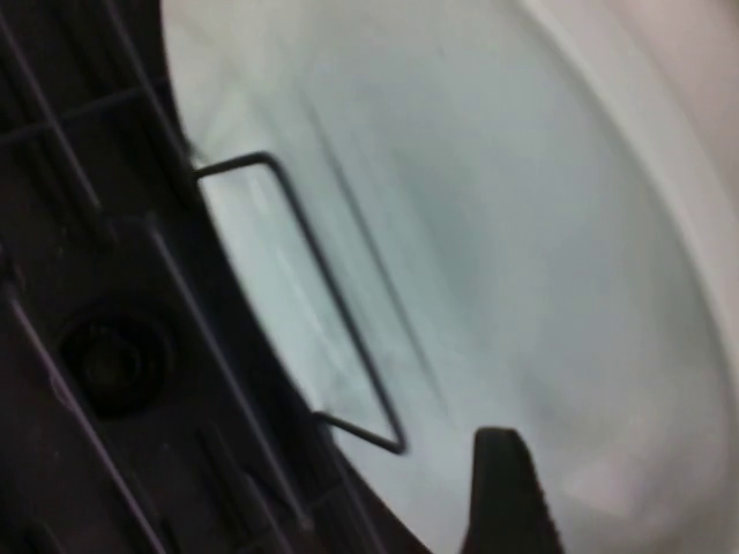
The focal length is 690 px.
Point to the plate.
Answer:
(485,242)

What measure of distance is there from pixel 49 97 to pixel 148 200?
4.1cm

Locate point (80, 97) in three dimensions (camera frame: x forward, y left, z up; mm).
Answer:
(212, 85, 57)

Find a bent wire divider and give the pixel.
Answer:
(337, 297)

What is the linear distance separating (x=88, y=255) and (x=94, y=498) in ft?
0.26

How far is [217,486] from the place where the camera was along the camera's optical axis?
0.25 metres

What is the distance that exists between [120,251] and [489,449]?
0.16 m

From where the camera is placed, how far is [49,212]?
8.39 inches

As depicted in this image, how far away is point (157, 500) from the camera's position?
23.8cm

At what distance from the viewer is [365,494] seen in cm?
27.3

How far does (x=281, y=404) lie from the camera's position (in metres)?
0.25

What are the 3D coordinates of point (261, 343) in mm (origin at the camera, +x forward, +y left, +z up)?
(246, 35, -21)

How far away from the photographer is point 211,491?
246 millimetres

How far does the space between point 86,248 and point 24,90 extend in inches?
1.94

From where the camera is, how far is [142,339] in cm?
23.0

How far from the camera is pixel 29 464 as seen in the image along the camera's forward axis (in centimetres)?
22.0
